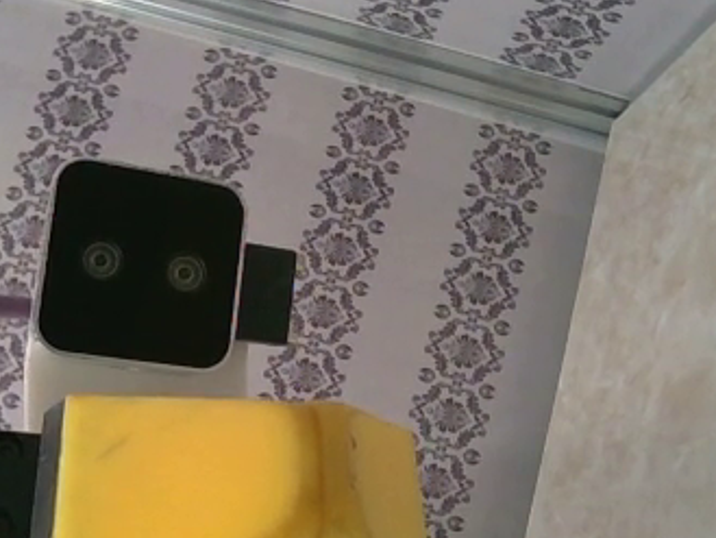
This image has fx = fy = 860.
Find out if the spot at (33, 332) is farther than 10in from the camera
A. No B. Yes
A
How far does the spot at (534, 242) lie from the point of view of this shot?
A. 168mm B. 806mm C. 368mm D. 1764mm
B
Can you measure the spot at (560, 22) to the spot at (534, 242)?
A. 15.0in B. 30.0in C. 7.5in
C
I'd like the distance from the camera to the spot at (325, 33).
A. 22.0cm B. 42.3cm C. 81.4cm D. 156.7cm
C
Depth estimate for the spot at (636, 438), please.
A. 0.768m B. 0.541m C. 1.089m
B
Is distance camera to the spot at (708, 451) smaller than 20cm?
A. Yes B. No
B
